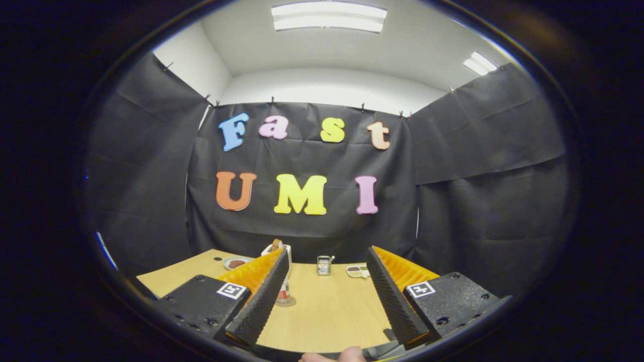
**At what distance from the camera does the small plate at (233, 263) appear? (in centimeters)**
73.3 cm.

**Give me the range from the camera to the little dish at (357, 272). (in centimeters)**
76.9 cm.

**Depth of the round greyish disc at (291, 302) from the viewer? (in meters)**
0.457 m.

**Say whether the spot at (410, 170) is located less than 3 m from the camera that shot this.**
Yes.

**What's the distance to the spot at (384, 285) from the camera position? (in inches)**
3.6 in.

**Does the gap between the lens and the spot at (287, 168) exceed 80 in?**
No.

